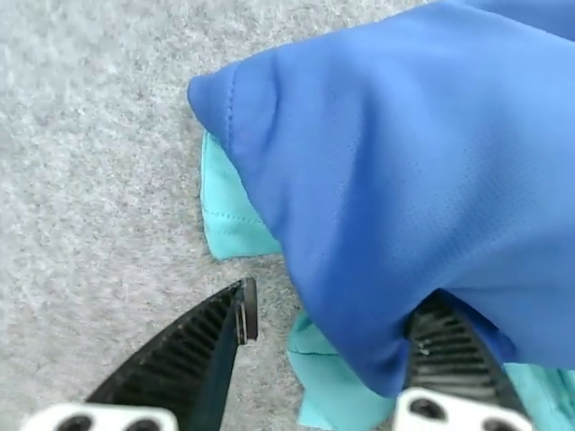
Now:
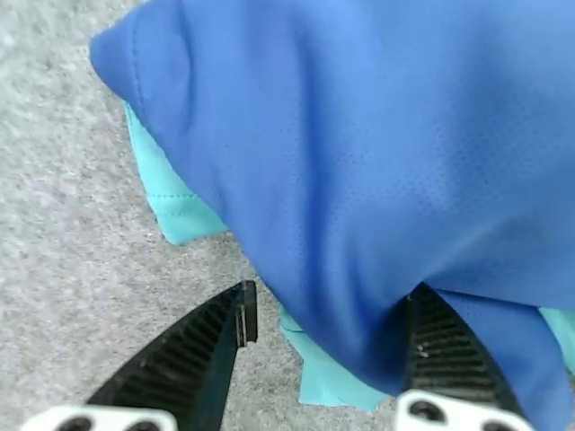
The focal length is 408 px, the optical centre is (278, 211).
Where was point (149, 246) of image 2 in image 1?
[189, 261]
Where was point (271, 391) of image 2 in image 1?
[272, 411]
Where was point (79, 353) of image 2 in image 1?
[103, 350]
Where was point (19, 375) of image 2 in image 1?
[41, 364]
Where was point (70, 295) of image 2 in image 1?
[108, 294]
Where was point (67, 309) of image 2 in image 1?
[102, 306]
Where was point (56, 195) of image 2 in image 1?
[119, 203]
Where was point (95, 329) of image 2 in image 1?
[124, 329]
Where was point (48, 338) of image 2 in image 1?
[78, 332]
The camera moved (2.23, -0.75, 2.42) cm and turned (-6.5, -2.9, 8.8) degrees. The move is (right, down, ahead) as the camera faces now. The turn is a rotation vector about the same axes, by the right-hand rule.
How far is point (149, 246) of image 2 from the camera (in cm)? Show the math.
In image 1: (189, 261)
Lens distortion: small
Without the rotation = (189, 261) rotated by (6.5, 2.9, -8.8) degrees = (216, 226)
Shift in x = 216 − 149 = 67 px
Pixels from centre = 216 − 278 = -62 px
Depth = (focal length × move right − pixels from centre × move ahead) / shift = (408 × 2.23 − (-62) × 2.42) / 67 = (909.84 − (-150.04)) / 67 = 1059.88 / 67 = 15.8 cm
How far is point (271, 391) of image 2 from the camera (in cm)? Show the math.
In image 1: (272, 411)
Lens distortion: small
Without the rotation = (272, 411) rotated by (6.5, 2.9, -8.8) degrees = (318, 354)
Shift in x = 318 − 271 = 47 px
Pixels from centre = 318 − 278 = 40 px
Depth = (focal length × move right − pixels from centre × move ahead) / shift = (408 × 2.23 − 40 × 2.42) / 47 = (909.84 − 96.8) / 47 = 813.04 / 47 = 17.3 cm
